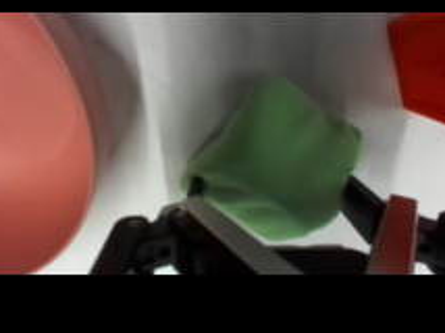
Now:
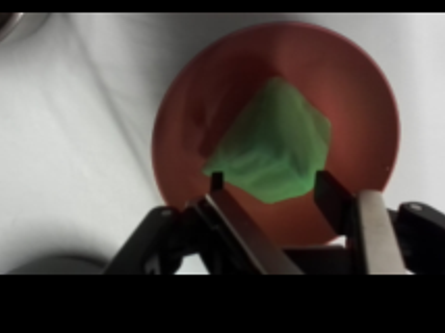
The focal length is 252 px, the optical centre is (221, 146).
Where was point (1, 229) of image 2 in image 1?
out of view
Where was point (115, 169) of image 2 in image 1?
out of view
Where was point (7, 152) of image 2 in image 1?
out of view
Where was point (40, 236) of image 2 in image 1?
out of view
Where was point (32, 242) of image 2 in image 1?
out of view
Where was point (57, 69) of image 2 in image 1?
out of view
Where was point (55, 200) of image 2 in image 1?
out of view
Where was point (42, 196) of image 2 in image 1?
out of view
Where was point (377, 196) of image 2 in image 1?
on the gripper
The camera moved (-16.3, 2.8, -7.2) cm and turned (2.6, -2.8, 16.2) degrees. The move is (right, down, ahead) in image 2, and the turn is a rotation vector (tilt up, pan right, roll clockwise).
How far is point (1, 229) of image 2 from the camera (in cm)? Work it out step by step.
In image 1: out of view, so can't triangulate
Depth ≈ 25.0 cm
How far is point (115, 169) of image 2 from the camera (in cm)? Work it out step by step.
In image 1: out of view, so can't triangulate
Depth ≈ 23.6 cm
